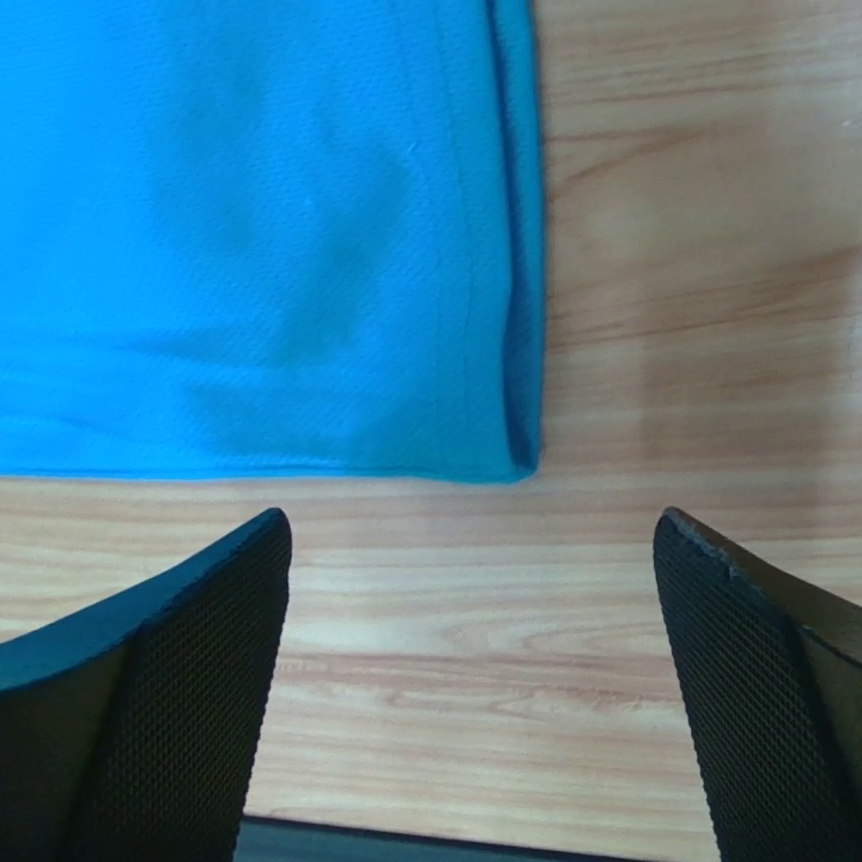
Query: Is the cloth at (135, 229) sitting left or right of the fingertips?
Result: left
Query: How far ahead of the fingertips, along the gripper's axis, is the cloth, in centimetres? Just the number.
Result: 5.4
